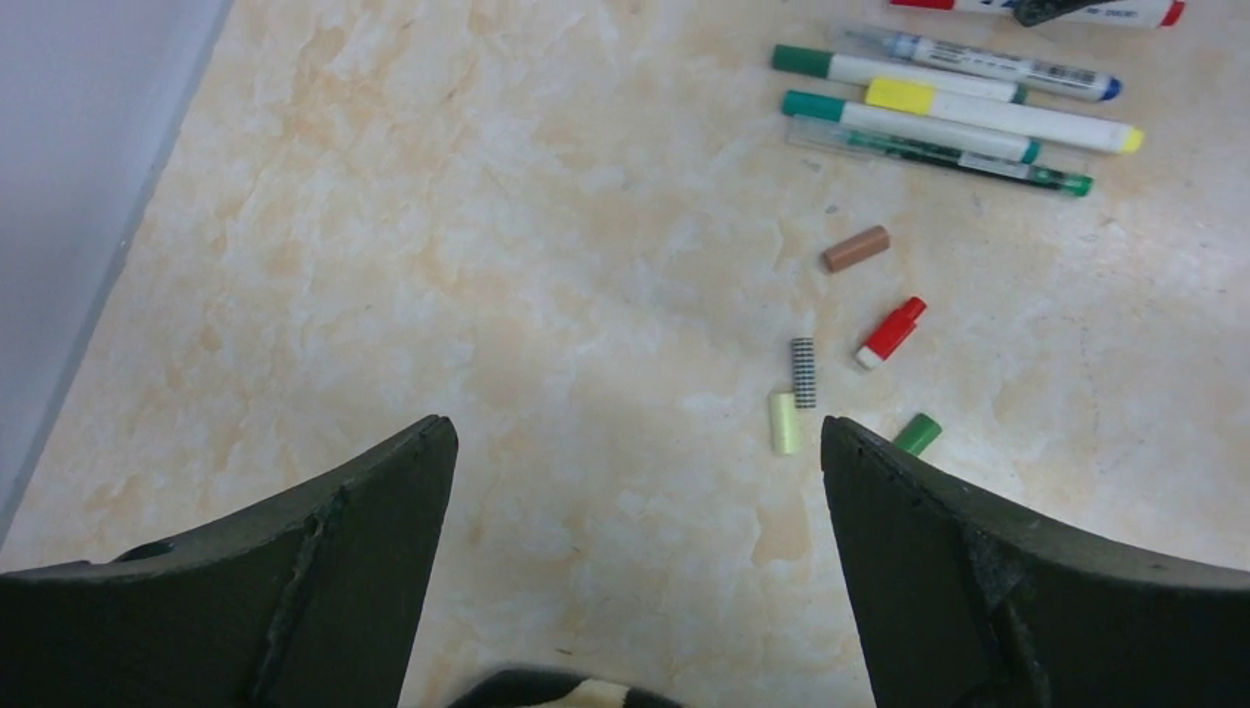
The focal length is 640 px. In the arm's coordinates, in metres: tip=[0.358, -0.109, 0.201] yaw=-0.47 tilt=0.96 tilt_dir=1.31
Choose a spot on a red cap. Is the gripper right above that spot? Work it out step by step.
Red cap: pixel (896, 328)
Going straight down, the gripper lands at: (739, 411)
Offset right in the picture ≈ 0.076 m
Offset up in the picture ≈ 0.041 m
Picture right, in the arm's axes = (cos(yaw), sin(yaw)) = (cos(-0.47), sin(-0.47)) = (0.892, -0.453)
Picture up, in the arm's axes = (-sin(yaw), cos(yaw)) = (0.453, 0.892)
Move = offset right × picture right + offset up × picture up = 0.076 × (0.892, -0.453) + 0.041 × (0.453, 0.892) = (0.086, 0.002) m
New position = tip + move = (0.358, -0.109) + (0.086, 0.002) = (0.444, -0.107) m
Length of the move = √(0.086² + 0.002²) = 0.086 m
Lined up (within 0.02 m)? 0.086 ≥ 0.02, so no
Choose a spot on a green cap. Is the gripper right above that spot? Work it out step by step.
Green cap: pixel (796, 59)
Going straight down, the gripper lands at: (739, 411)
Offset right in the picture ≈ 0.031 m
Offset up in the picture ≈ 0.181 m
Picture right, in the arm's axes = (cos(yaw), sin(yaw)) = (cos(-0.47), sin(-0.47)) = (0.892, -0.453)
Picture up, in the arm's axes = (-sin(yaw), cos(yaw)) = (0.453, 0.892)
Move = offset right × picture right + offset up × picture up = 0.031 × (0.892, -0.453) + 0.181 × (0.453, 0.892) = (0.110, 0.147) m
New position = tip + move = (0.358, -0.109) + (0.110, 0.147) = (0.468, 0.038) m
Length of the move = √(0.110² + 0.147²) = 0.184 m
Lined up (within 0.02 m)? 0.184 ≥ 0.02, so no
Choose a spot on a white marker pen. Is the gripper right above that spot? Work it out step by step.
White marker pen: pixel (1069, 81)
Going straight down, the gripper lands at: (739, 411)
Offset right in the picture ≈ 0.156 m
Offset up in the picture ≈ 0.155 m
Picture right, in the arm's axes = (cos(yaw), sin(yaw)) = (cos(-0.47), sin(-0.47)) = (0.892, -0.453)
Picture up, in the arm's axes = (-sin(yaw), cos(yaw)) = (0.453, 0.892)
Move = offset right × picture right + offset up × picture up = 0.156 × (0.892, -0.453) + 0.155 × (0.453, 0.892) = (0.209, 0.068) m
New position = tip + move = (0.358, -0.109) + (0.209, 0.068) = (0.567, -0.041) m
Length of the move = √(0.209² + 0.068²) = 0.220 m
Lined up (within 0.02 m)? 0.220 ≥ 0.02, so no
